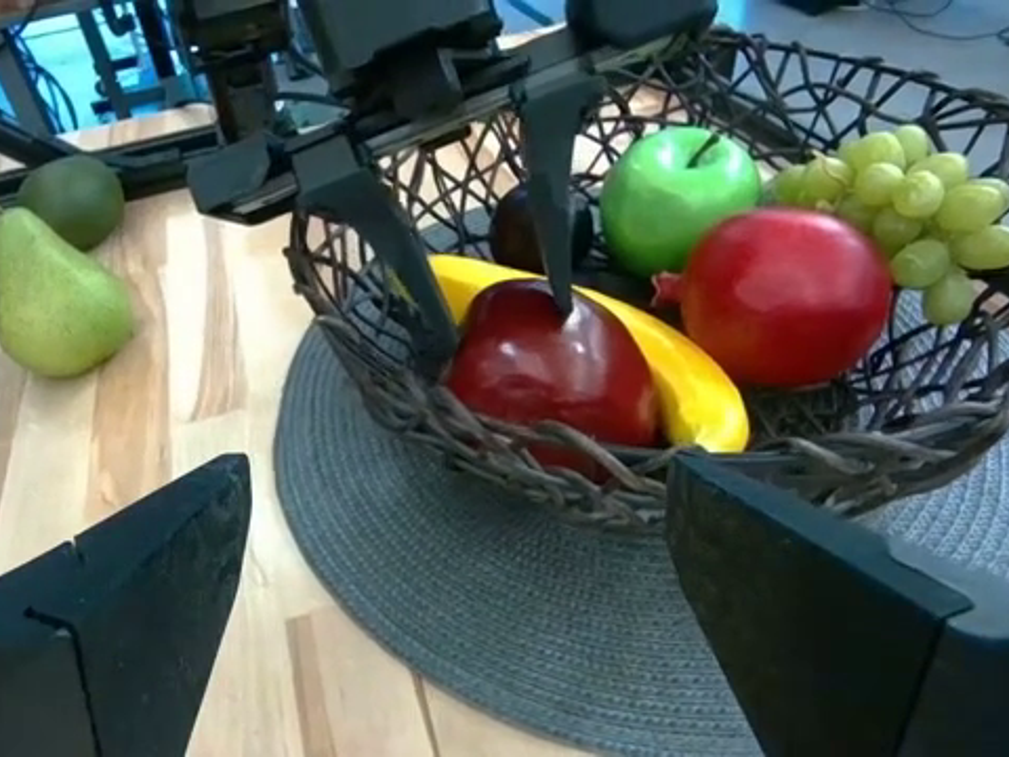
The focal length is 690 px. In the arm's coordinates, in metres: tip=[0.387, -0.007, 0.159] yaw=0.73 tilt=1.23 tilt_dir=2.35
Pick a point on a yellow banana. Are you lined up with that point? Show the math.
Yellow banana: pixel (684, 379)
Spot straight below the gripper: below the picture
Error right in the picture: about 0.082 m
Error up in the picture: about 0.126 m
Picture right, in the arm's axes = (cos(yaw), sin(yaw)) = (cos(0.73), sin(0.73)) = (0.745, 0.667)
Picture up, in the arm's axes = (-sin(yaw), cos(yaw)) = (-0.667, 0.745)
Move = error right * picture right + error up * picture up = 0.082 * (0.745, 0.667) + 0.126 * (-0.667, 0.745) = (-0.023, 0.149) m
New position = tip + move = (0.387, -0.007) + (-0.023, 0.149) = (0.364, 0.142) m
Distance to move = sqrt((-0.023)^2 + 0.149^2) = 0.151 m
Lined up (within 0.02 m)? 0.151 >= 0.02, so no
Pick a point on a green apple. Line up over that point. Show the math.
Green apple: pixel (677, 186)
Spot straight below the gripper: below the picture
Error right in the picture: about 0.111 m
Error up in the picture: about 0.241 m
Picture right, in the arm's axes = (cos(yaw), sin(yaw)) = (cos(0.73), sin(0.73)) = (0.745, 0.667)
Picture up, in the arm's axes = (-sin(yaw), cos(yaw)) = (-0.667, 0.745)
Move = error right * picture right + error up * picture up = 0.111 * (0.745, 0.667) + 0.241 * (-0.667, 0.745) = (-0.078, 0.254) m
New position = tip + move = (0.387, -0.007) + (-0.078, 0.254) = (0.309, 0.247) m
Distance to move = sqrt((-0.078)^2 + 0.254^2) = 0.266 m
Lined up before moving (within 0.02 m)? 0.266 >= 0.02, so no
